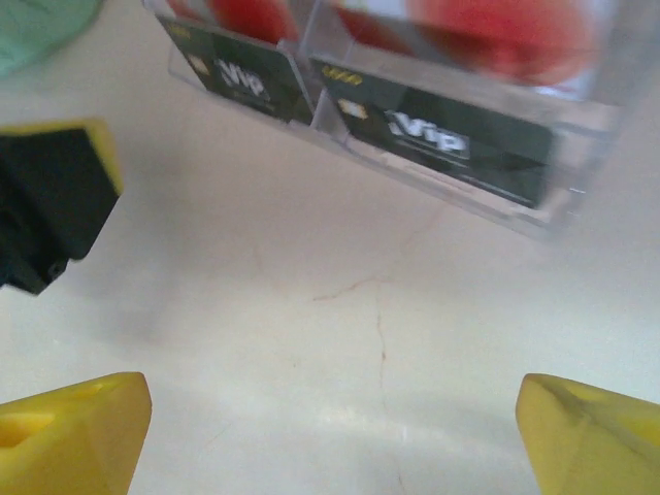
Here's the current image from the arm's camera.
(1) Can you tell how far the credit cards at (413, 93) is from the camera (inches)? Reply in plain English.
Solution: 4.9in, roughly.
(2) Say which is more distant from the camera: point (347, 401) or point (444, 232). Reply in plain English.
Solution: Looks like point (347, 401).
(3) Give me the depth of point (216, 314). I need it in inches. Reply in plain English.
Solution: Depth: 9.5in.
(4) How far back from the lens is point (149, 331) (inches)? Reply in plain English.
Solution: It's about 10.8in away.
(5) does the camera sit more than 20in from point (373, 244)
Solution: nope
(6) Along the viewing direction, how far away is point (442, 259) (inches)? Reply in plain English.
Solution: The depth is 6.7in.
(7) How far do you reckon the credit cards at (413, 93) is from point (149, 331) (inches)? Reply in plain English.
Solution: About 9.2in, straight-line.
(8) Estimate depth: point (366, 109). I need it in inches. Reply in plain English.
Solution: Estimated at 5.9in.
